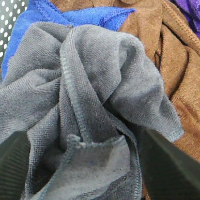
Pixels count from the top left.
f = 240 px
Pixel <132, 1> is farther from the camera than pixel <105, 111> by 4cm.
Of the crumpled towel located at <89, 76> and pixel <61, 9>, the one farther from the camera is pixel <61, 9>.
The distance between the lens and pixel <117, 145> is 15cm.
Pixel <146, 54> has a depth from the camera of 23cm.
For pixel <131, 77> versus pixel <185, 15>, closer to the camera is pixel <131, 77>.
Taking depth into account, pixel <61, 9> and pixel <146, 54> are 11cm apart.
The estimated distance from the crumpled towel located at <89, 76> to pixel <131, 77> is 3cm.
